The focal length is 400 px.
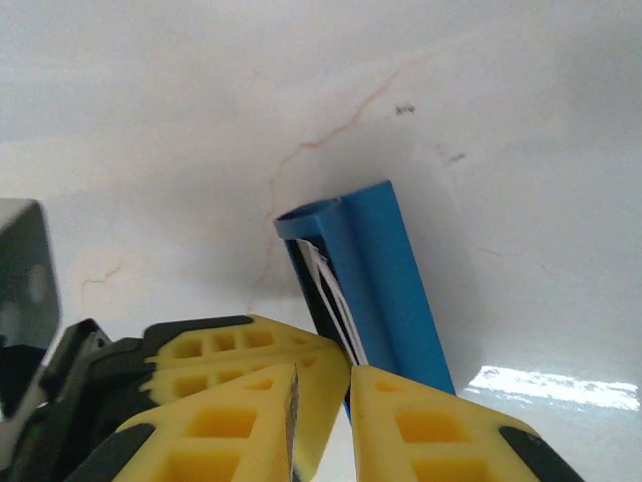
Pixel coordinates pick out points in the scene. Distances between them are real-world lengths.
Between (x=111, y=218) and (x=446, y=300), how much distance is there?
0.729 feet

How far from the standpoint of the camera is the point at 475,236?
133mm

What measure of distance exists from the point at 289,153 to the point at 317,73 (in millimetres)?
34

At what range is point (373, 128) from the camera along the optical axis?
141 mm

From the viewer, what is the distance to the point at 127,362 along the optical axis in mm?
128

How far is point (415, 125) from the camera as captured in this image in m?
0.13

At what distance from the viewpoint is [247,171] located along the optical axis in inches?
7.14

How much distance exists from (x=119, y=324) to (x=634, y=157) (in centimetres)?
32.7

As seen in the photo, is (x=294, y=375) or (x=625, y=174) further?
(x=625, y=174)

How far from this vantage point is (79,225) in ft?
0.95

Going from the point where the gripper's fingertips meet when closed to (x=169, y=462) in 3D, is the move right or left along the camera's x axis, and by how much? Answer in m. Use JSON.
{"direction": "left", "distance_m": 0.023}

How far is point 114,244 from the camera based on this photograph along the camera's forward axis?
0.27 metres

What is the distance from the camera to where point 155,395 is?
114mm

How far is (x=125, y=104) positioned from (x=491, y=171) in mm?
192

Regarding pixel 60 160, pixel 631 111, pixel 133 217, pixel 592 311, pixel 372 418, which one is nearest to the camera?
pixel 372 418

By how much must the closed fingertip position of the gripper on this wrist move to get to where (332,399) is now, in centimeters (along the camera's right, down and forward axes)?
(0.3, 1.9, 3.6)

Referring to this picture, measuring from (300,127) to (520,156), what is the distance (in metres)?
0.08

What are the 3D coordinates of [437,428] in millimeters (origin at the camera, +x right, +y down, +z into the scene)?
(21, 34, 71)

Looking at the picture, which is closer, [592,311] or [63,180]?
[592,311]

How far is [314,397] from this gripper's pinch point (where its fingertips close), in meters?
0.03

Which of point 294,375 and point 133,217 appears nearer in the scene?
point 294,375

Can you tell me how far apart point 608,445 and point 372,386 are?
0.358ft

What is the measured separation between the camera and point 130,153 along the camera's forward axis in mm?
226

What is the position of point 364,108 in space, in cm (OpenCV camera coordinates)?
(1.6, -4.7, 14.1)

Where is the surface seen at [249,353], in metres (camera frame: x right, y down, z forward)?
(-0.024, 0.038, 0.133)

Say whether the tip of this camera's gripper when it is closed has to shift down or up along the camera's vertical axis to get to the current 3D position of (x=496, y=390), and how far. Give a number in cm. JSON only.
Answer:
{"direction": "down", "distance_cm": 2.3}

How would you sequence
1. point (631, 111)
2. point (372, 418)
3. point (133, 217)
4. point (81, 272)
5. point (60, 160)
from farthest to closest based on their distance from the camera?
point (81, 272)
point (60, 160)
point (133, 217)
point (631, 111)
point (372, 418)
